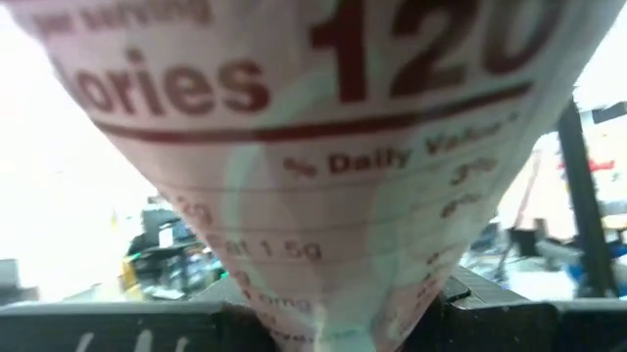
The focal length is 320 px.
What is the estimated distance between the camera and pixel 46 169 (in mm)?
3712

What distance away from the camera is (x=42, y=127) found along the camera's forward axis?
12.034ft

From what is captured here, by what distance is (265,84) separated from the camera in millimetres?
42

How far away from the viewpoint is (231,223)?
0.056 metres

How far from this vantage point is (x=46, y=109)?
3691 millimetres

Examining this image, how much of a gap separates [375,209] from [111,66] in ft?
0.145

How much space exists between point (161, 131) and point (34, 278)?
5.066m

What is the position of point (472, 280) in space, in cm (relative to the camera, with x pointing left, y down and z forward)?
(-4.2, 2.7, 8.5)

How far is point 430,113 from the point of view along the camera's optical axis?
45 millimetres

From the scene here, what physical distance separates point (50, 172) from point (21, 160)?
0.286m

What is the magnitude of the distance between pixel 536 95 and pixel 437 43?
0.020 metres

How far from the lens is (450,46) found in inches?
1.59

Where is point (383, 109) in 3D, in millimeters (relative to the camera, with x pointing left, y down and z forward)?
(-9, -10, 43)

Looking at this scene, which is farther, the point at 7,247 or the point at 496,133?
the point at 7,247

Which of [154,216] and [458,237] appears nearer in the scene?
[458,237]

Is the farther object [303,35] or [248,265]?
[248,265]

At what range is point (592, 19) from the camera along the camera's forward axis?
4.1 cm

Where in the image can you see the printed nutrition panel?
(333,292)
